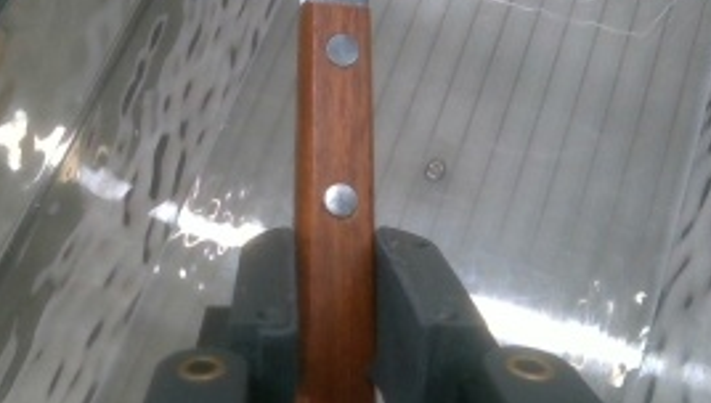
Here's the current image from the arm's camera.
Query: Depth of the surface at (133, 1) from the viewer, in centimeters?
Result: Roughly 18.1 centimeters.
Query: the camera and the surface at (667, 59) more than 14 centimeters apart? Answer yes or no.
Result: yes
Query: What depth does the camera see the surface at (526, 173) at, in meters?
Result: Close to 0.198 meters.
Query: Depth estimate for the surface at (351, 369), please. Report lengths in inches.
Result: Looks like 3.4 inches.
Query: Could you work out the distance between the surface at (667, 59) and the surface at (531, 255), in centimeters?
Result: Roughly 8.7 centimeters in a straight line.
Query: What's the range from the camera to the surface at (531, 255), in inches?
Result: 7.5 inches.
